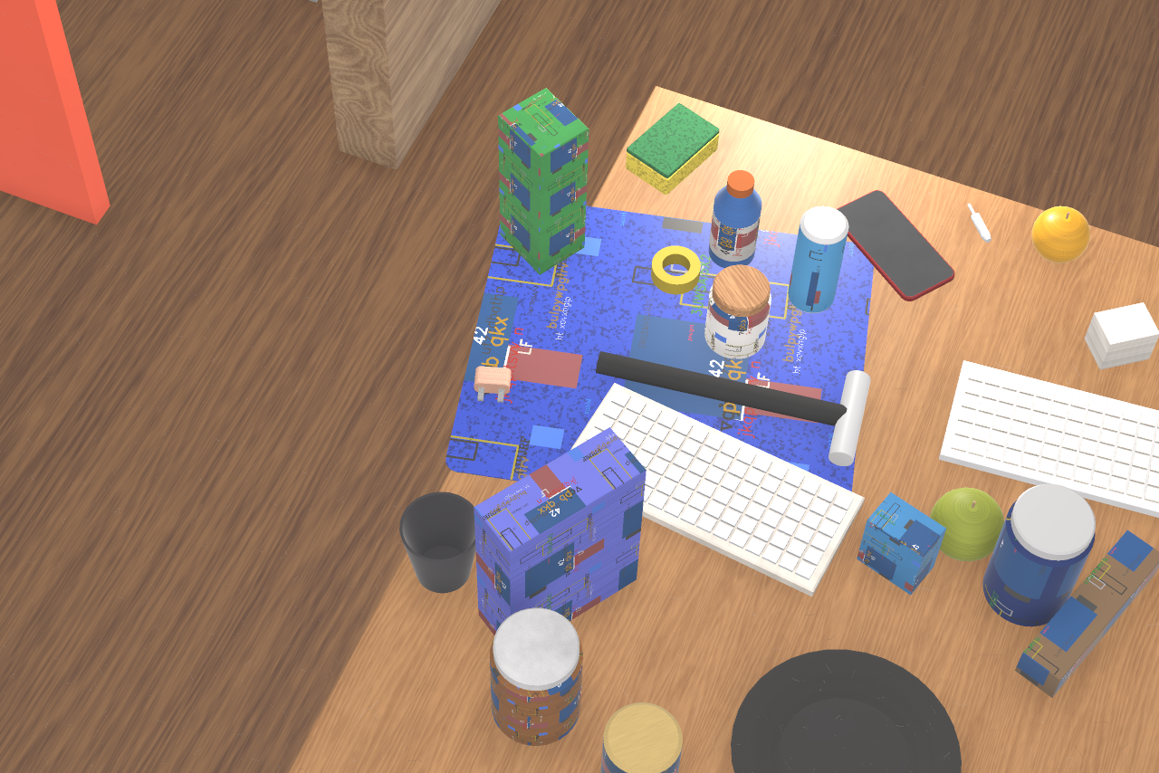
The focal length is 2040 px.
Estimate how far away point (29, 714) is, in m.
2.946
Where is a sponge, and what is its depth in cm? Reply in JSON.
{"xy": [672, 148], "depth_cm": 240.2}
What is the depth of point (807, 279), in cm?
226.3
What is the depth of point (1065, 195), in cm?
353.4
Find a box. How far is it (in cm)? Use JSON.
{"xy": [900, 543], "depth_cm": 205.8}
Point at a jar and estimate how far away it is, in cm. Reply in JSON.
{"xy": [738, 311], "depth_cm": 220.2}
